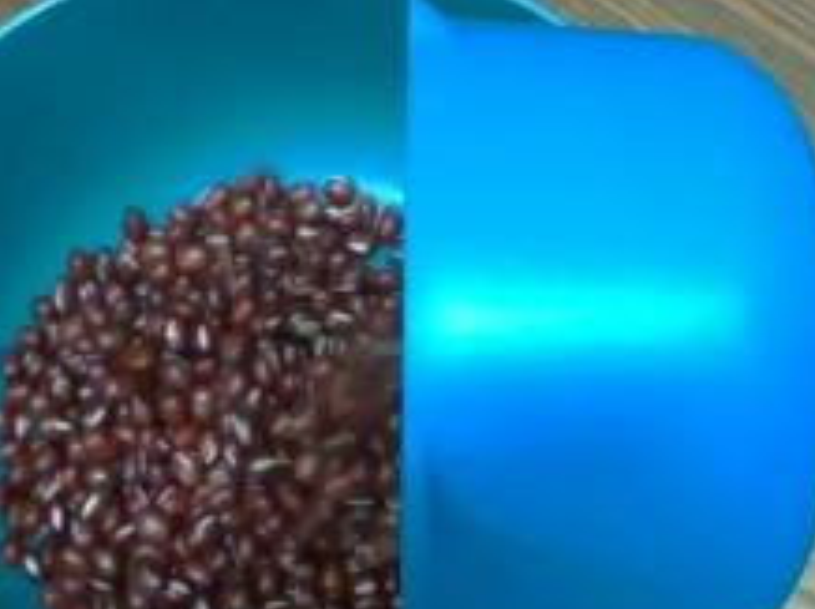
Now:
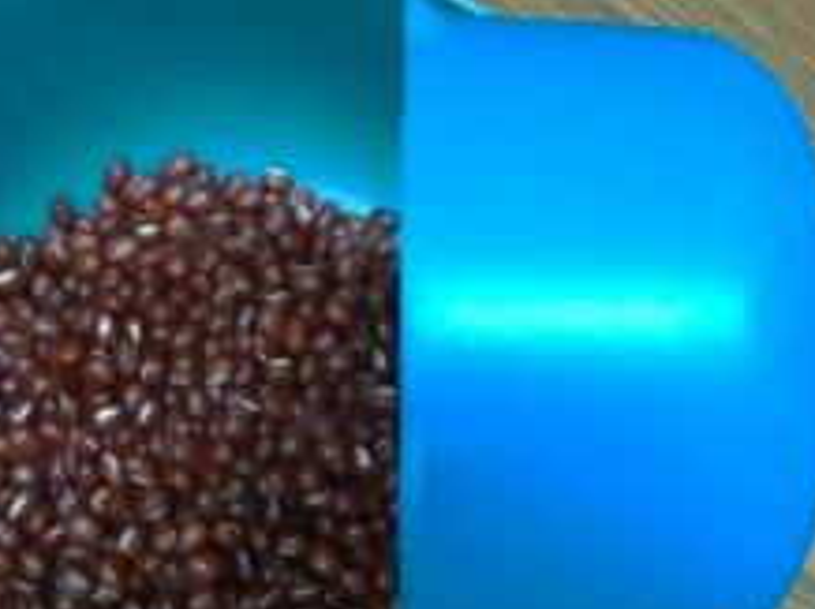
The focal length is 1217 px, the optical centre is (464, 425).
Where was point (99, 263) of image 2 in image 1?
[169, 271]
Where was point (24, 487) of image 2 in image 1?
[98, 488]
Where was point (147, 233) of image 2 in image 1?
[217, 242]
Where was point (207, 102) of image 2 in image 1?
[268, 108]
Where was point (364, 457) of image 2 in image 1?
hidden
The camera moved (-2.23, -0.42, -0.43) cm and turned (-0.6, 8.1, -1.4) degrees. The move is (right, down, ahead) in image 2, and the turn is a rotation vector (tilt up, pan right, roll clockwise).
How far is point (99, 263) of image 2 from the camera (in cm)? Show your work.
In image 1: (169, 271)
Lens distortion: small
Corrected for the turn = (169, 271) rotated by (0.6, -8.1, 1.4) degrees = (-17, 241)
Disparity in x = -17 − 99 = -116 px
Pixels from centre = -17 − 464 = -481 px
Depth = (focal length × move right − pixels from centre × move ahead) / disparity = (1217 × (-2.23) − (-481) × (-0.43)) / (-116) = (-2713.91 − 206.83) / (-116) = -2920.74 / (-116) = 25.2 cm
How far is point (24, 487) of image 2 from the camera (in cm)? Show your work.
In image 1: (98, 488)
Lens distortion: small
Corrected for the turn = (98, 488) rotated by (0.6, -8.1, 1.4) degrees = (-100, 467)
Disparity in x = -100 − 24 = -124 px
Pixels from centre = -100 − 464 = -564 px
Depth = (focal length × move right − pixels from centre × move ahead) / disparity = (1217 × (-2.23) − (-564) × (-0.43)) / (-124) = (-2713.91 − 242.52) / (-124) = -2956.43 / (-124) = 23.8 cm
